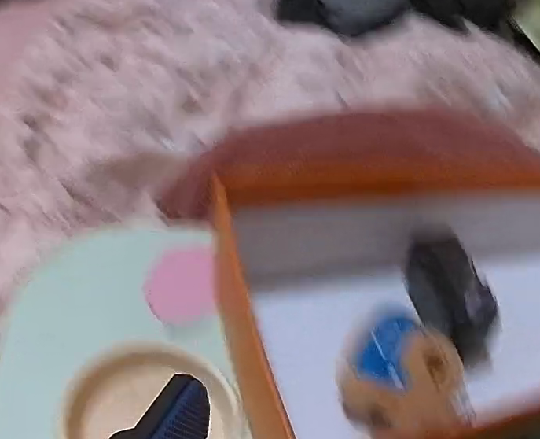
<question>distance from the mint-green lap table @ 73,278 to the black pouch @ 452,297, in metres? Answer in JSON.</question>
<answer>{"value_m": 0.193}</answer>
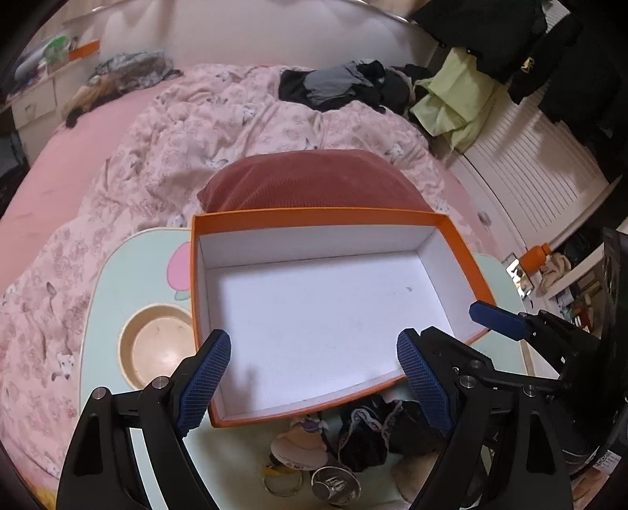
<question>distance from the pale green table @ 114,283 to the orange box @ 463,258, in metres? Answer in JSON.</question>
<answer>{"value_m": 0.335}</answer>
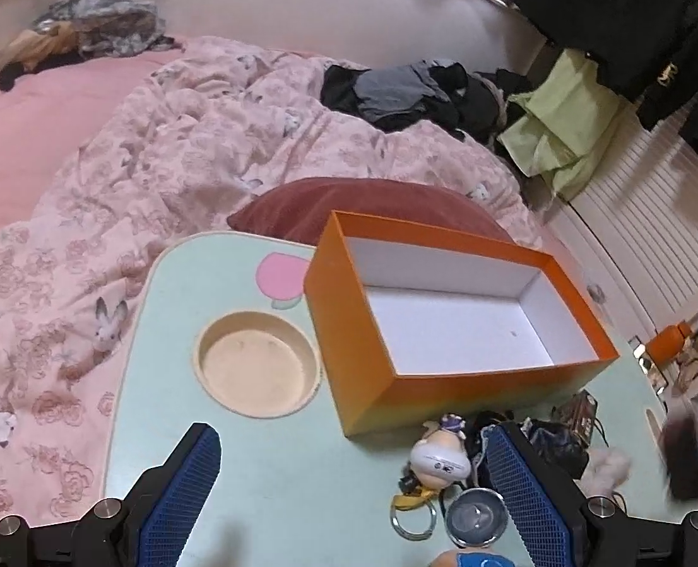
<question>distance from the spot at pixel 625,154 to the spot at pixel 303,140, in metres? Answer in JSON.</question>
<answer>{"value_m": 0.958}</answer>
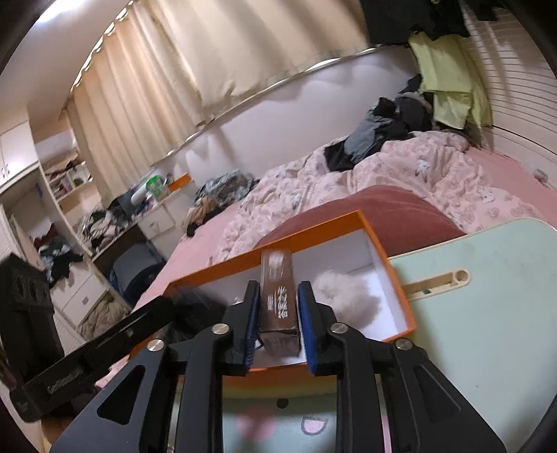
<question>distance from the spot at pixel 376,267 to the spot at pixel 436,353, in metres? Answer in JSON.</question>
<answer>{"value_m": 0.099}</answer>
